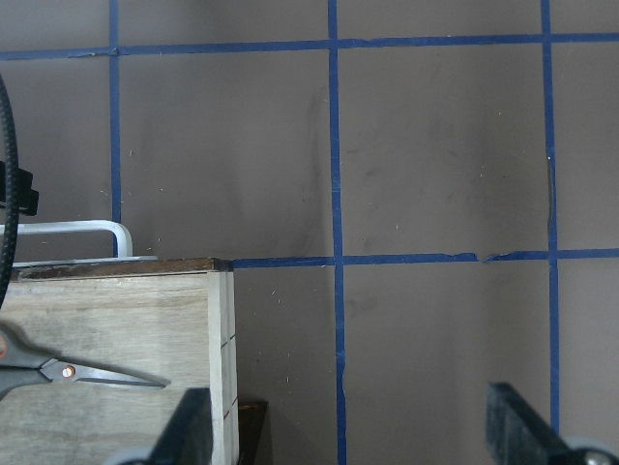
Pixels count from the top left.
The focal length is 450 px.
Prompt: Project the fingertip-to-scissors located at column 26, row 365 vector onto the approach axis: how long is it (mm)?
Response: 194

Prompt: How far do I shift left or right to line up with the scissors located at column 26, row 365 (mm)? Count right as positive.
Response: -245

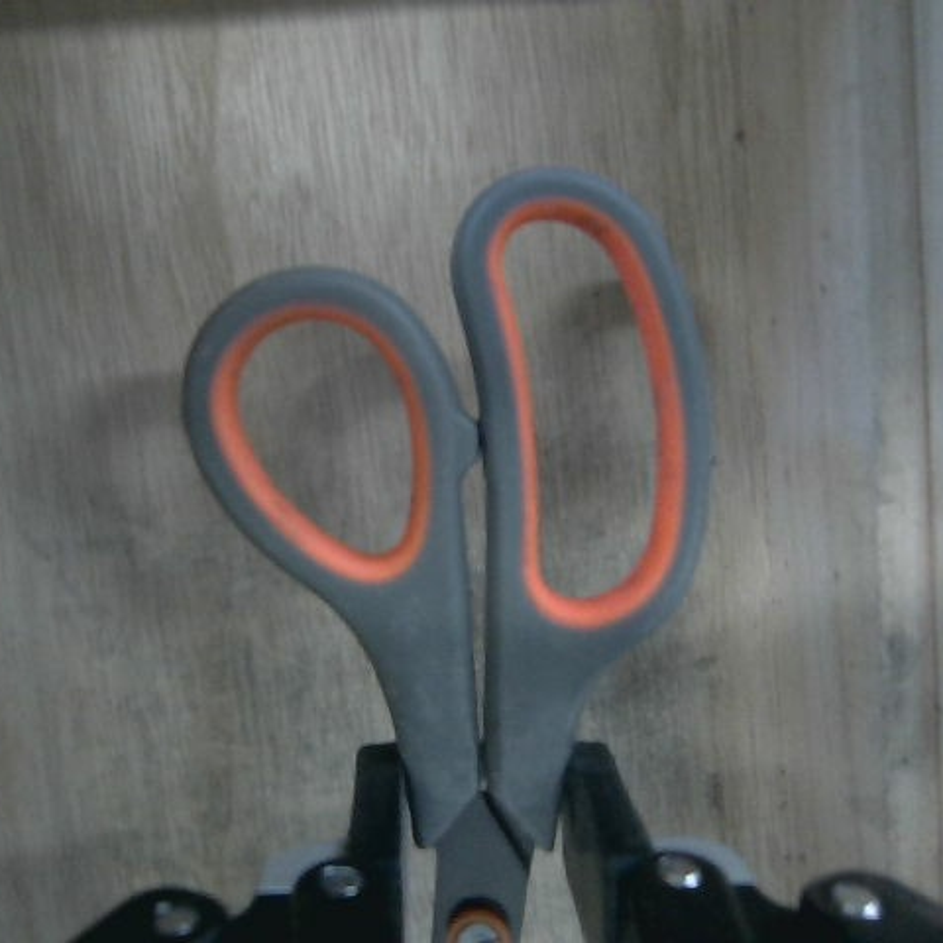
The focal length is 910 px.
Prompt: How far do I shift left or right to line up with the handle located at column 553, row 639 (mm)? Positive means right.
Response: 9

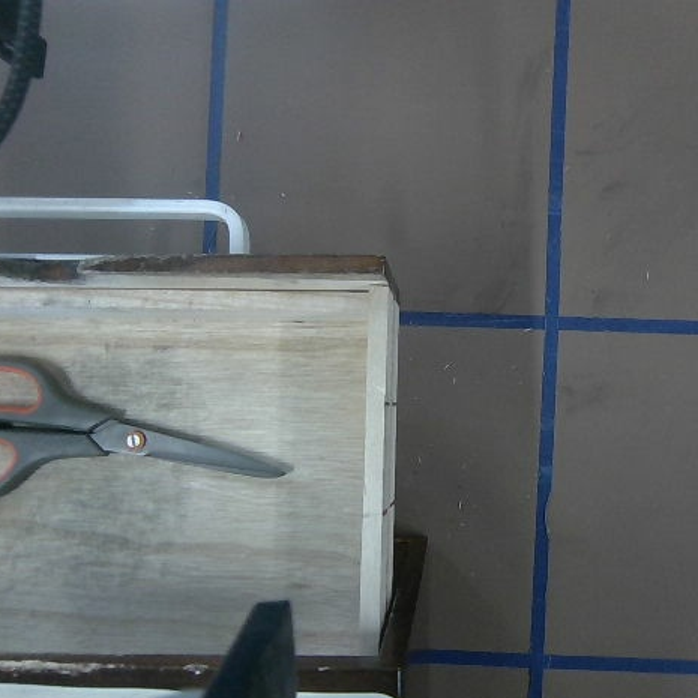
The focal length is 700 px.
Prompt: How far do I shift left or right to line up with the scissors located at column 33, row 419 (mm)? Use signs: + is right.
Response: -228

